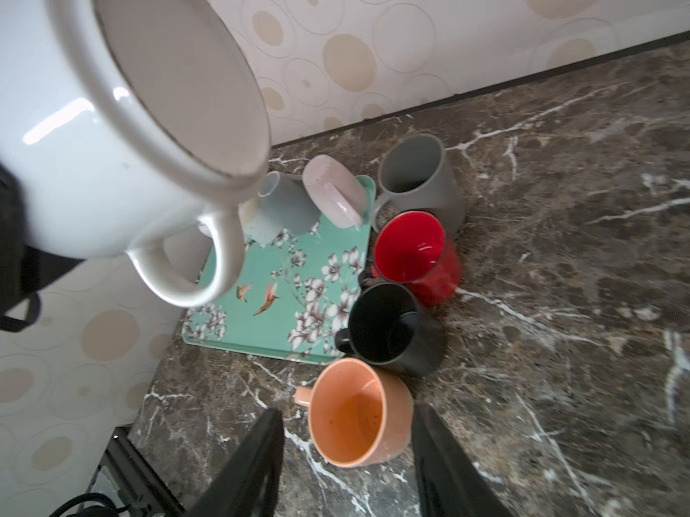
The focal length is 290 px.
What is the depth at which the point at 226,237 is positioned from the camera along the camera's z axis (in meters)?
0.112

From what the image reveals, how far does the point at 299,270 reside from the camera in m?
0.524

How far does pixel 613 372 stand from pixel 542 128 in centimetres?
28.8

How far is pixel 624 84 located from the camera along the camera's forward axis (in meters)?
0.345

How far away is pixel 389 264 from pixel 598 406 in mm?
231

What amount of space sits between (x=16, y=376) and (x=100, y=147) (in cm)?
75.2

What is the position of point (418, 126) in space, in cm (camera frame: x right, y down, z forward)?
(13.0, -22.0, 51.1)

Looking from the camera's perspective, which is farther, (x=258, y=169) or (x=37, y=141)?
(x=258, y=169)

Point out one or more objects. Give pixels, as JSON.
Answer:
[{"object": "grey mug", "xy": [420, 179]}]

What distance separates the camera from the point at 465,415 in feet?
0.997

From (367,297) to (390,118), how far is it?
39.1 centimetres

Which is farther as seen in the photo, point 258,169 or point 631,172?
point 631,172

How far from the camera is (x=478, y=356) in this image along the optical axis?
31.8 centimetres

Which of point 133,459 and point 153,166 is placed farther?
point 133,459

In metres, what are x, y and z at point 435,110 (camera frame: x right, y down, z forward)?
(0.158, -0.242, 0.503)

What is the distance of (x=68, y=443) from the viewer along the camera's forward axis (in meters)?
0.603

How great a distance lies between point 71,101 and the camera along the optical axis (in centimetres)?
7.1

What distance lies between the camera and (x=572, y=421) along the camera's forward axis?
0.845ft
